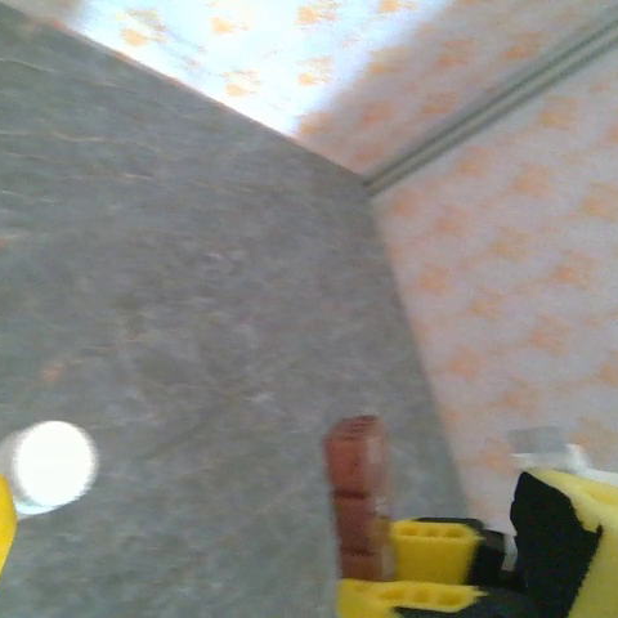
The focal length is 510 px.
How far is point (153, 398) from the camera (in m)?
0.402
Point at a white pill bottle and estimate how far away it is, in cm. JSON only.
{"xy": [46, 460], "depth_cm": 24.8}
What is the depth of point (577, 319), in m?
0.664
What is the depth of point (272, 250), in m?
0.592
